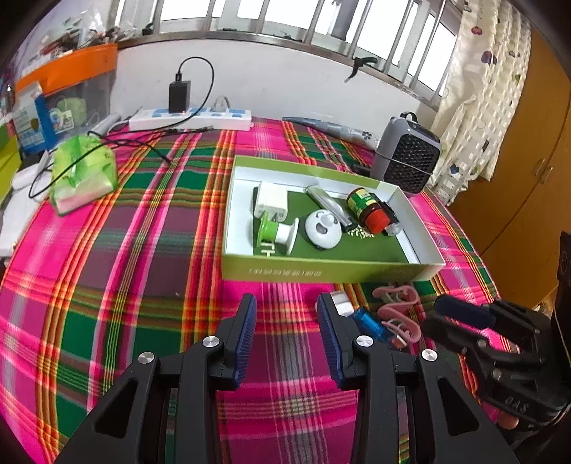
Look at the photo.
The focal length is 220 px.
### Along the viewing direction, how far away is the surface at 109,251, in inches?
Close to 6.2 inches.

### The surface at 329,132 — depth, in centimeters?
It's 47.0 centimeters away.

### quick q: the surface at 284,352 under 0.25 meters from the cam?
Yes

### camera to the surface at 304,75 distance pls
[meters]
Close to 0.487 meters.

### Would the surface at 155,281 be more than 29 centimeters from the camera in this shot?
No

